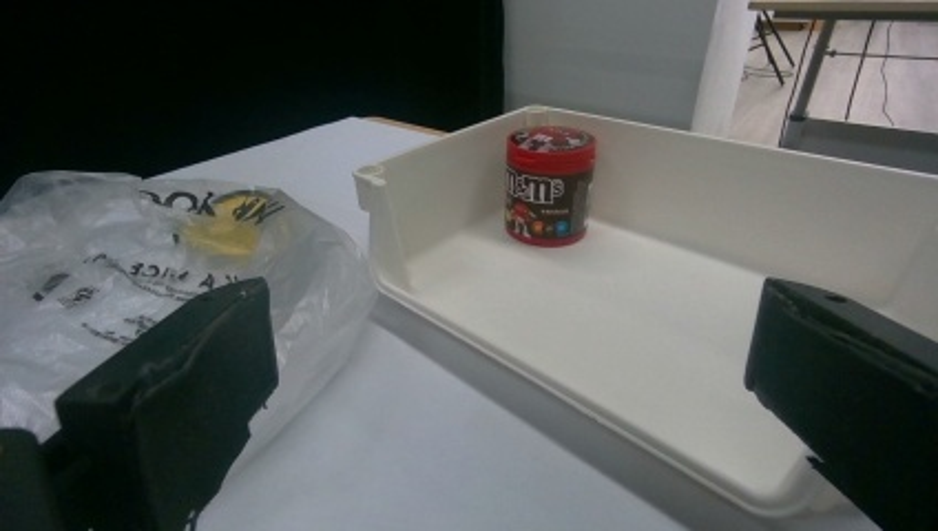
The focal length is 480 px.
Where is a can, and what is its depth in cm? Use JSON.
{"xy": [551, 149], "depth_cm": 32.6}
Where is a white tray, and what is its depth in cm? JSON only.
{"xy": [613, 315], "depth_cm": 29.3}
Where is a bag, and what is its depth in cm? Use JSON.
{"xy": [122, 244], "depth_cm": 38.0}
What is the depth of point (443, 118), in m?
1.523
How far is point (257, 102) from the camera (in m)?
1.055
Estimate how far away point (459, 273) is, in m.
0.336
